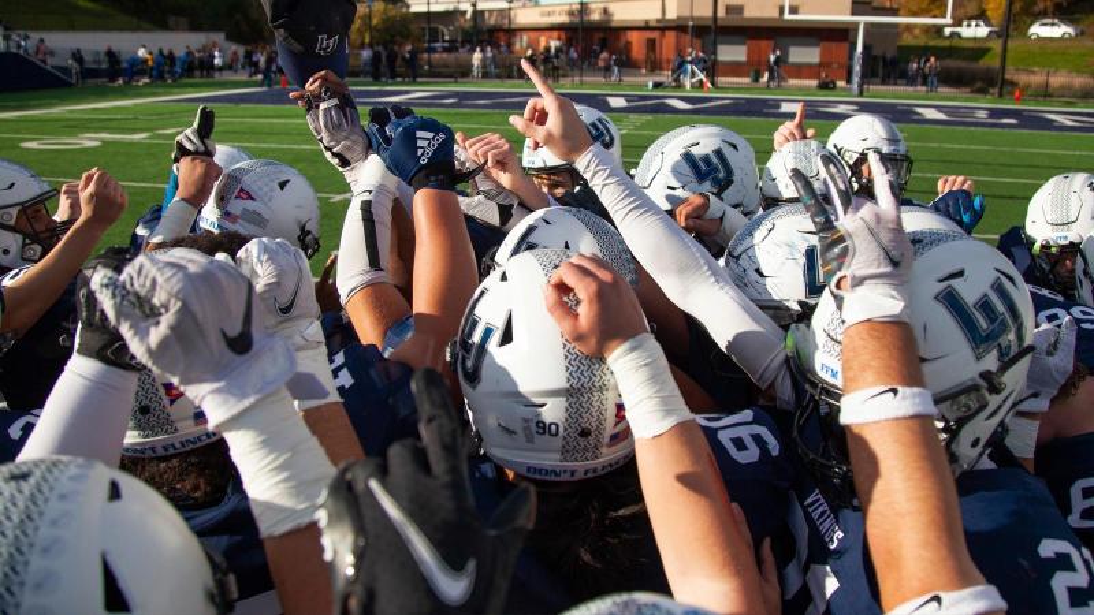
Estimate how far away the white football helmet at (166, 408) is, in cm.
219.5
